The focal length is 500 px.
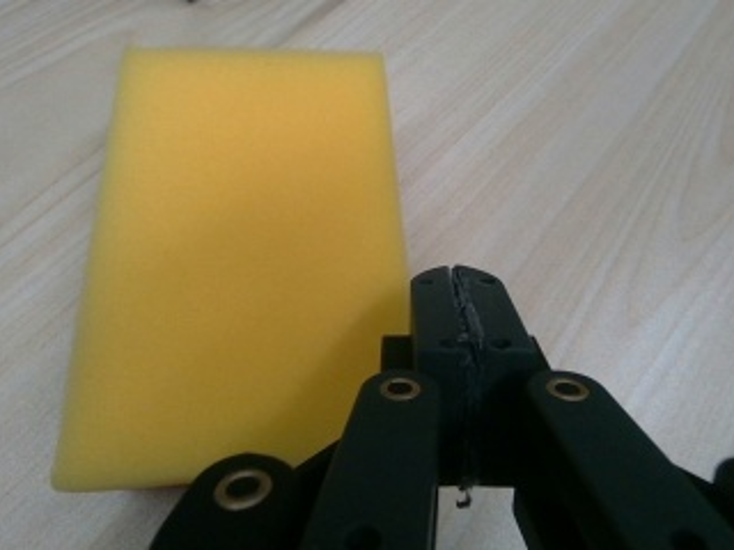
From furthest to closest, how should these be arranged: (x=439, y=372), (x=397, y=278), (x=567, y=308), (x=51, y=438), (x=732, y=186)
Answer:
(x=732, y=186) > (x=567, y=308) > (x=51, y=438) > (x=397, y=278) > (x=439, y=372)

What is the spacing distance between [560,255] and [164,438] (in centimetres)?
12.0

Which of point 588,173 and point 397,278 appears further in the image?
point 588,173

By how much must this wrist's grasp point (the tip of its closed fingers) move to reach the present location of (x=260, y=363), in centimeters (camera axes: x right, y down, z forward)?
(-4.3, 1.2, 0.3)

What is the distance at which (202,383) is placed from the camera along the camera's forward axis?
0.113 m

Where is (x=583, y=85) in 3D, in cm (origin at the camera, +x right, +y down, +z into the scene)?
(8.2, -7.2, 18.2)

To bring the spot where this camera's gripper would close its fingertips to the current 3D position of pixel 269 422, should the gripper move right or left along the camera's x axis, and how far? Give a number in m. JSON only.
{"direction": "left", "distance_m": 0.037}

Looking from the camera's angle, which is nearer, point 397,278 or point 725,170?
point 397,278

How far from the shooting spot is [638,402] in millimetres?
137

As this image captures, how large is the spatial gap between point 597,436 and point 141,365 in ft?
0.314

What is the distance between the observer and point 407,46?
183mm

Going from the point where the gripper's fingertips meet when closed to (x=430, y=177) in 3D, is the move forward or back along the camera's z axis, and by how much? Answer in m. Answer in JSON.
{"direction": "forward", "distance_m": 0.049}

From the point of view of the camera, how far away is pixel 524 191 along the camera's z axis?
0.162 metres

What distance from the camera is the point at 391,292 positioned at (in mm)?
103

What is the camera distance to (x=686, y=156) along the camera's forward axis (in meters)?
0.172

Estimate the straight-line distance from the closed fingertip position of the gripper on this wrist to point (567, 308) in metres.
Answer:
0.054

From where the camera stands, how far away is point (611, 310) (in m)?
0.147

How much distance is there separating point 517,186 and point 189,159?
100mm

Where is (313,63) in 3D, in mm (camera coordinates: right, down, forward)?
(-15, -60, 142)

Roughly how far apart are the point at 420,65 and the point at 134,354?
13.5 cm

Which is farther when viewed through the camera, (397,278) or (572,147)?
(572,147)

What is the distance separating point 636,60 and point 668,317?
10.8 centimetres

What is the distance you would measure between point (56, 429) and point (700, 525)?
0.136 meters

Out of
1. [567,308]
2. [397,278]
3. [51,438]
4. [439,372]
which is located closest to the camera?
[439,372]

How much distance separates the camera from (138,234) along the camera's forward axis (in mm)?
124

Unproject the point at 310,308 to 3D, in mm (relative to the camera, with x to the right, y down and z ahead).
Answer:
(-13, 8, 117)

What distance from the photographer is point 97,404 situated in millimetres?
112
